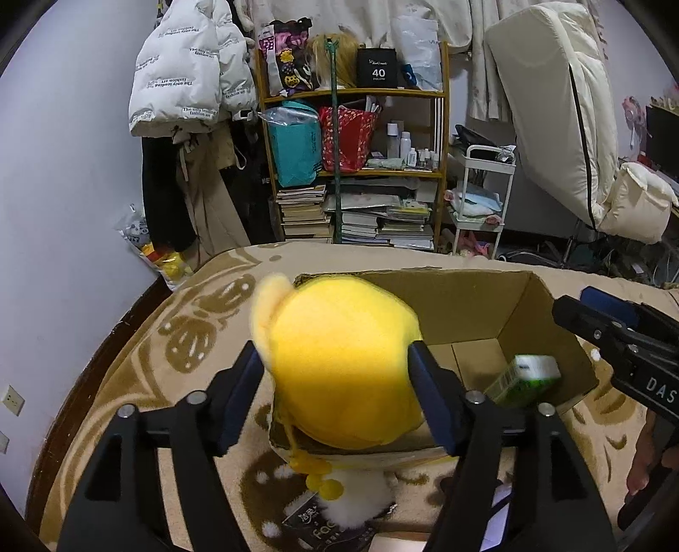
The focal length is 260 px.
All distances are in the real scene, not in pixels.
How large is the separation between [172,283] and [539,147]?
1572mm

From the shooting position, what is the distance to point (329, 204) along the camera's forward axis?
103.1 centimetres

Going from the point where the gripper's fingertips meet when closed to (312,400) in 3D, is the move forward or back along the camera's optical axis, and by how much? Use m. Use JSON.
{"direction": "back", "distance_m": 0.028}

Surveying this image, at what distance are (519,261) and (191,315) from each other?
1.328 metres

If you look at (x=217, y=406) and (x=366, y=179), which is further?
(x=366, y=179)

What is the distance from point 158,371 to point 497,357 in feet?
1.438

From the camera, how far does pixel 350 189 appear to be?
1.039 m

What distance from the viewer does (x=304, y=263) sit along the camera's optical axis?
1.497 ft

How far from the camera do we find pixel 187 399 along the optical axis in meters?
0.069

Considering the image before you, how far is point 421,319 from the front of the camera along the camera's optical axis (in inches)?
10.10

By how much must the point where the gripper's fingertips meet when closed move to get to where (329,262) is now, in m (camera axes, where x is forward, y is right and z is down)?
(0.328, -0.011, -0.061)

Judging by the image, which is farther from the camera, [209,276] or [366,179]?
[366,179]

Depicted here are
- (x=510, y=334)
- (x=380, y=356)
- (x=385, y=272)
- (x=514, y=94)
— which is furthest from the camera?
(x=514, y=94)

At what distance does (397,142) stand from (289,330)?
1.041 meters

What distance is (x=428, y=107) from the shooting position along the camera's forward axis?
94.9 centimetres

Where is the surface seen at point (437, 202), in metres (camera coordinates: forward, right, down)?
(0.992, 0.420, -0.306)

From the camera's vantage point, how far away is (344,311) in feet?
0.365

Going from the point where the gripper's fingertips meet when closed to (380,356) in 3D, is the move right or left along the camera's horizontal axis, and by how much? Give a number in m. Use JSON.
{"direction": "right", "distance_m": 0.018}

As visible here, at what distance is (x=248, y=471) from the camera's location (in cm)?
18.2

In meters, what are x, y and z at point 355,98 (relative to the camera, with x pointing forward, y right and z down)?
(0.807, 0.075, -0.662)

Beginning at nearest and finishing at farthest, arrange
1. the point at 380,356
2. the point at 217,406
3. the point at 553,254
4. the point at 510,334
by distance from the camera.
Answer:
the point at 217,406 → the point at 380,356 → the point at 510,334 → the point at 553,254

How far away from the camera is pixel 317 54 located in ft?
2.363

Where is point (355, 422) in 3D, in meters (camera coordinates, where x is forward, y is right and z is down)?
(0.101, 0.009, 0.063)

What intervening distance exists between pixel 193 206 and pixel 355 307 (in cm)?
101.4

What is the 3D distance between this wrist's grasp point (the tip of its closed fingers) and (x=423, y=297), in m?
0.136

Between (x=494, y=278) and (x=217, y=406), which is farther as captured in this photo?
(x=494, y=278)

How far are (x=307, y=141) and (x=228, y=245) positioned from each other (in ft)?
1.777
